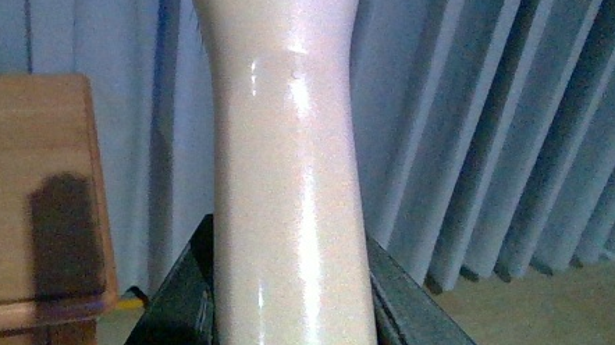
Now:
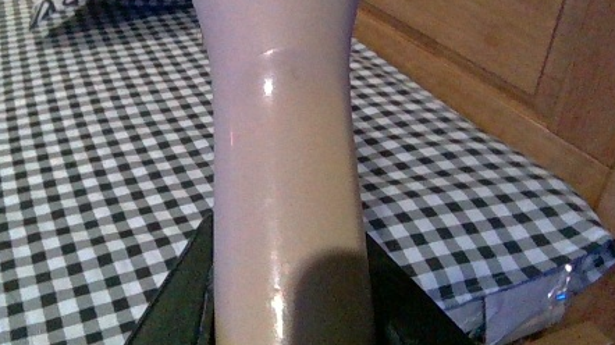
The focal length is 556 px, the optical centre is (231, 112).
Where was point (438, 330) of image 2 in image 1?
on the gripper
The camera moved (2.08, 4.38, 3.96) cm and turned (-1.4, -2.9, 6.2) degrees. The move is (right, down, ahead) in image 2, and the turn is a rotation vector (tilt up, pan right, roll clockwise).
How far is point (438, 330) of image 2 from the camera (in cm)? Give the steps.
Match in image 1: it moves with the camera, so can't triangulate
Depth by eye ≈ 7.0 cm
